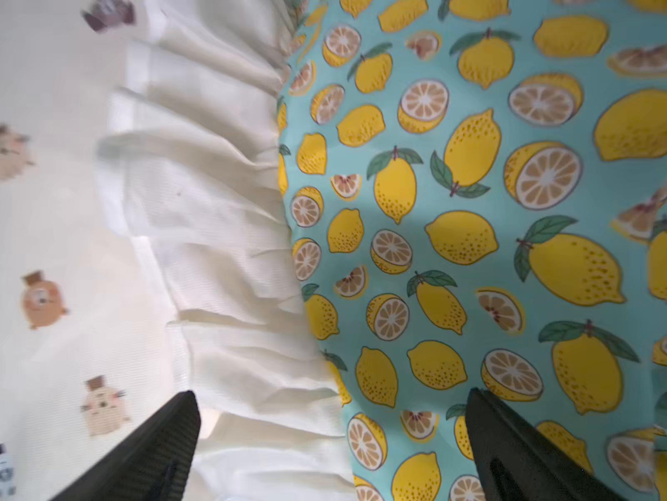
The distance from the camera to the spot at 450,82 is 0.128 m.
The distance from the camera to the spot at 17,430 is 0.166 m.
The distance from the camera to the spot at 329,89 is 0.157 m.
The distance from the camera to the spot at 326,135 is 0.153 m.
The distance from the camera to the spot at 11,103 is 0.166 m.
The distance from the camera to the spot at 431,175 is 0.131 m.
